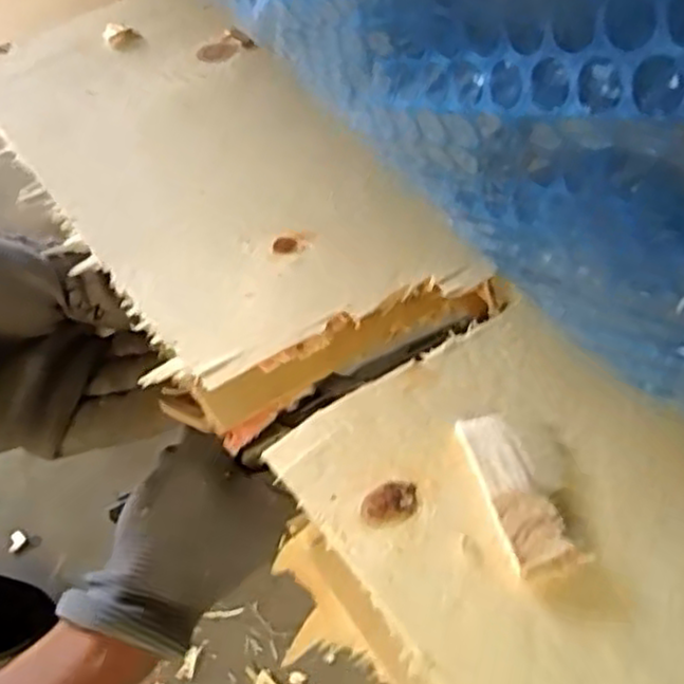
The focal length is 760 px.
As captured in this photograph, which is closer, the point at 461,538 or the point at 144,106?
the point at 461,538

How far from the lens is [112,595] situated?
0.29 meters

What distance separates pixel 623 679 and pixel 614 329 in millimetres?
86

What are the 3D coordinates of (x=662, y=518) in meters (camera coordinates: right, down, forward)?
(0.087, 0.048, 0.205)

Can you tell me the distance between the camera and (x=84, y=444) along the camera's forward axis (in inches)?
11.07

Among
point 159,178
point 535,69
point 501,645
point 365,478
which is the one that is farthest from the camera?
point 159,178

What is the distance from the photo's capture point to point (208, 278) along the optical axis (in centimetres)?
26.6

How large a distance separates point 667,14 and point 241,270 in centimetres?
18.2

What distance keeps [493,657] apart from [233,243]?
0.538 feet

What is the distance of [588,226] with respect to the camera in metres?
0.15

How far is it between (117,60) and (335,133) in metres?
0.12

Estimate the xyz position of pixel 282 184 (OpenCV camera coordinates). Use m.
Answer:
(-0.023, -0.062, 0.298)

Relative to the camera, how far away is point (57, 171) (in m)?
0.30

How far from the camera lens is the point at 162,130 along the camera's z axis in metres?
0.32

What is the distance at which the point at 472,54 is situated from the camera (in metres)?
0.15

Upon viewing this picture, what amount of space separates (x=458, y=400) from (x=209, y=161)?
0.15 m

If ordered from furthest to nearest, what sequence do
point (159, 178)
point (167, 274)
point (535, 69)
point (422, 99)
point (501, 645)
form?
1. point (159, 178)
2. point (167, 274)
3. point (501, 645)
4. point (422, 99)
5. point (535, 69)

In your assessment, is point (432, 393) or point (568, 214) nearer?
point (568, 214)

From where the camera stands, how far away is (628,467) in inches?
8.43

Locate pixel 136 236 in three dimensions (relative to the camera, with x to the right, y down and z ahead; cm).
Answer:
(-7.7, -4.0, 28.3)

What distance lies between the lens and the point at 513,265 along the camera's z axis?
184mm

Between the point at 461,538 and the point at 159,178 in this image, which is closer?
the point at 461,538
